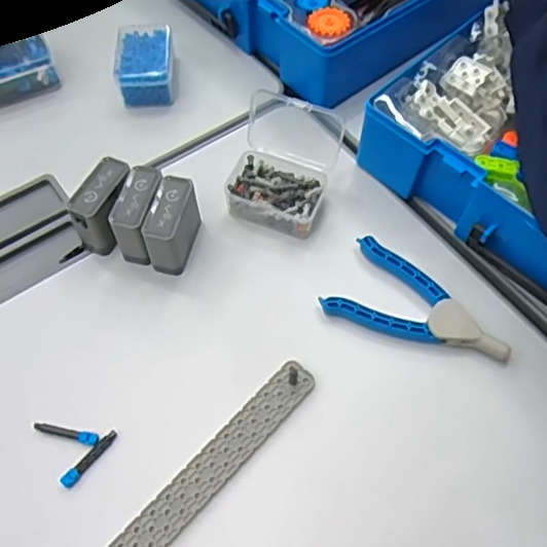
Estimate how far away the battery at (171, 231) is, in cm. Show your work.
Edge pixels: (188, 178), (155, 270)
Real size parallel to the image plane ≈ 7.4 cm
Size in pixels = sqrt((188 - 155)^2 + (270 - 178)^2) = 98 px
Focal length ≈ 580 px
Depth = focal length * real size / size in pixels = 580 * 7.4 / 98 = 43.8 cm
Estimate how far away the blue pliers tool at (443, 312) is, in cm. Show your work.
Edge pixels: (360, 250), (510, 350)
Real size parallel to the image plane ≈ 13.2 cm
Size in pixels = sqrt((510 - 360)^2 + (350 - 250)^2) = 180 px
Depth = focal length * real size / size in pixels = 580 * 13.2 / 180 = 42.5 cm
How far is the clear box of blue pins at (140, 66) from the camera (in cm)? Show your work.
Edge pixels: (142, 25), (142, 106)
Real size parallel to the image plane ≈ 7.5 cm
Size in pixels = 106 - 25 = 81 px
Depth = focal length * real size / size in pixels = 580 * 7.5 / 81 = 53.7 cm
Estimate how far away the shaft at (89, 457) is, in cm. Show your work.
Edge pixels: (62, 486), (117, 433)
Real size parallel to the image plane ≈ 4.9 cm
Size in pixels = sqrt((117 - 62)^2 + (486 - 433)^2) = 76 px
Depth = focal length * real size / size in pixels = 580 * 4.9 / 76 = 37.4 cm
